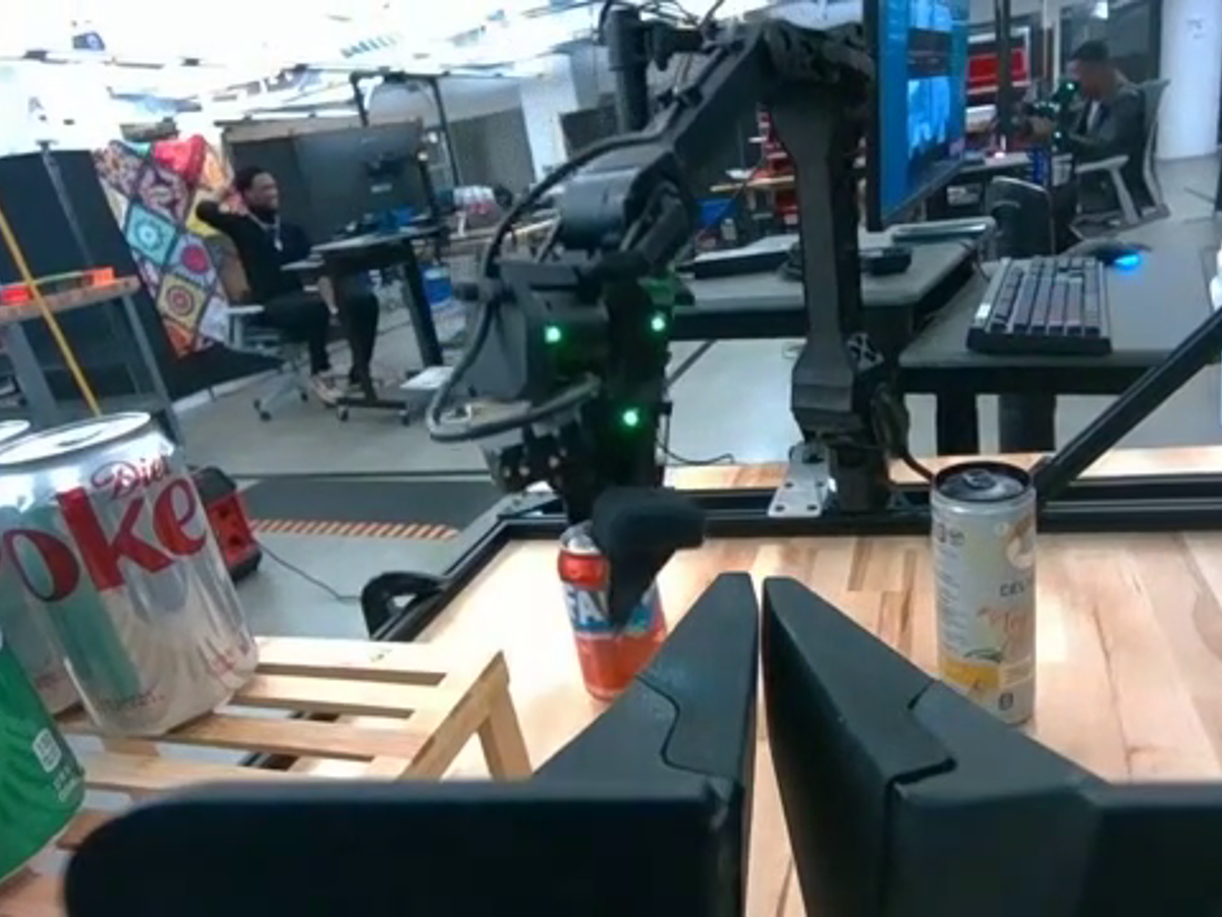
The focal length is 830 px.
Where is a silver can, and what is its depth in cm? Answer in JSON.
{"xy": [983, 497], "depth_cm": 45.5}
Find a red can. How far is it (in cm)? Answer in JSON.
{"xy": [614, 648], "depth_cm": 55.8}
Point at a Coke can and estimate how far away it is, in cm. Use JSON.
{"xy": [95, 495], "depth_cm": 29.6}
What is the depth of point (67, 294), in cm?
351.4
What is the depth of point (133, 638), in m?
0.31
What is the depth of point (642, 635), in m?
0.56
